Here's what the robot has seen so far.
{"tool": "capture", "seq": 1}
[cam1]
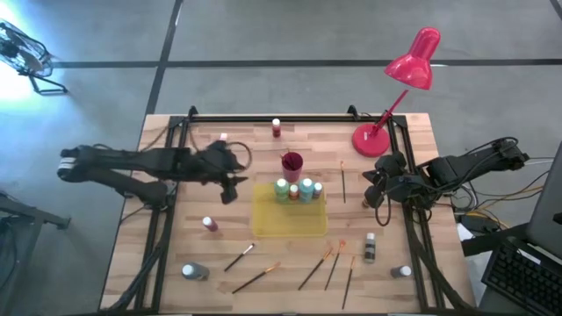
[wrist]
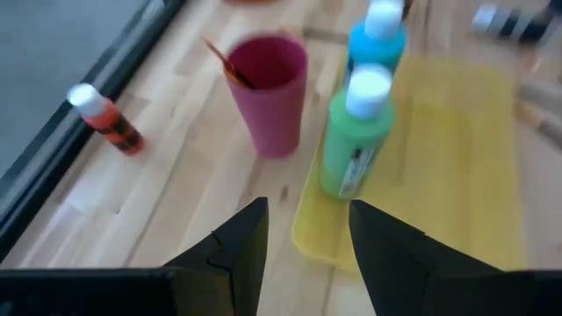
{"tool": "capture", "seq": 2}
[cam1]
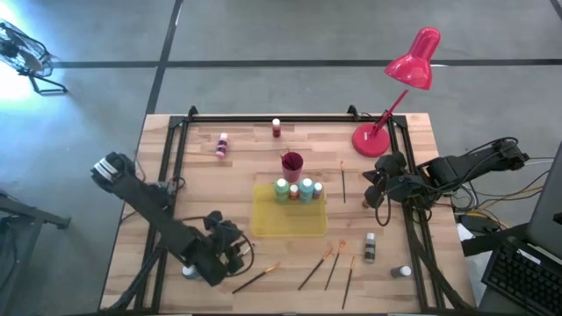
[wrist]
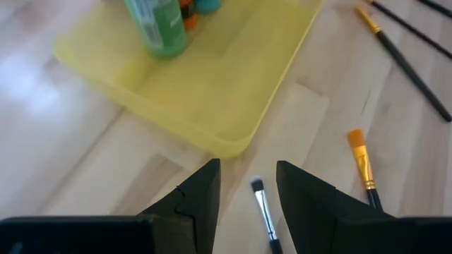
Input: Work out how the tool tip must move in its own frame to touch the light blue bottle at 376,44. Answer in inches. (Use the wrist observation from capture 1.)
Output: right 2.6 inches; up 2.6 inches; forward 6.3 inches
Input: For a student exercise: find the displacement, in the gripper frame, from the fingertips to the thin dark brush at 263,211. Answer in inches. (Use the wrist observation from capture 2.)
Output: right 0.8 inches; down 3.1 inches; forward 2.5 inches
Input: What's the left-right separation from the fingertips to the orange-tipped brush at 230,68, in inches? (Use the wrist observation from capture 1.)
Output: left 2.3 inches
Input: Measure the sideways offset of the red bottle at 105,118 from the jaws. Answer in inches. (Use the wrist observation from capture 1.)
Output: left 8.0 inches
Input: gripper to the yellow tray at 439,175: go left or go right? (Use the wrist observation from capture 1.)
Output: right
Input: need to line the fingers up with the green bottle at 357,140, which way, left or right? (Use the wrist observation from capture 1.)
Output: right
